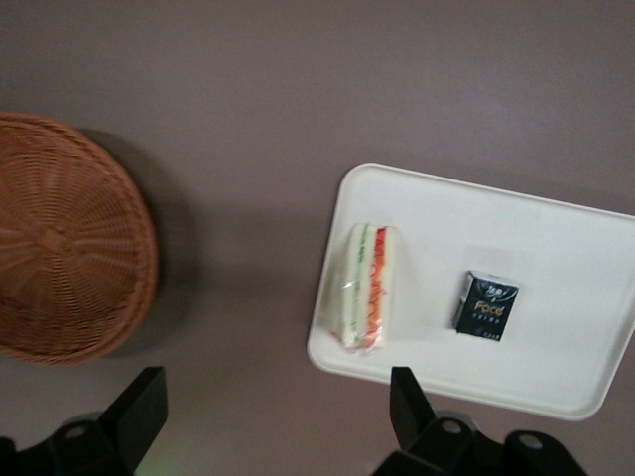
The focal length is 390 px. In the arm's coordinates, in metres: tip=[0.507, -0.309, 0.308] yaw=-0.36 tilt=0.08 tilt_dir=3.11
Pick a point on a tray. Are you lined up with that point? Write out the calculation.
Tray: at (566, 239)
Where the gripper would land: (326, 238)
Error right in the image: about 0.276 m
Error up in the image: about -0.001 m
Image right, in the arm's axes = (cos(yaw), sin(yaw)) = (cos(-0.36), sin(-0.36)) = (0.936, -0.352)
Image up, in the arm's axes = (-sin(yaw), cos(yaw)) = (0.352, 0.936)
Move = error right * image right + error up * image up = 0.276 * (0.936, -0.352) + (-0.001) * (0.352, 0.936) = (0.258, -0.098) m
Goal = tip + move = (0.507, -0.309) + (0.258, -0.098) = (0.765, -0.407) m
Distance to move = sqrt(0.258^2 + (-0.098)^2) = 0.276 m
Lined up (within 0.02 m)? 0.276 >= 0.02, so no
